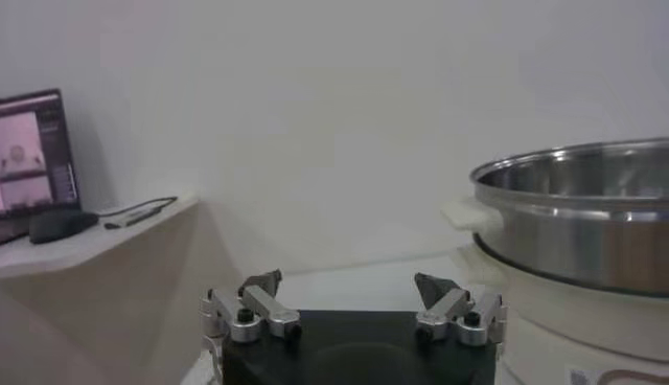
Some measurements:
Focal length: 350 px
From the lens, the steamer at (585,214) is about 10 in away.
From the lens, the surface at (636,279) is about 10 in away.
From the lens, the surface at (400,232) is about 28 in away.
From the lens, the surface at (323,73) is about 26 in away.
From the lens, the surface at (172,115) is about 28 in away.
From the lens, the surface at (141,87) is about 28 in away.
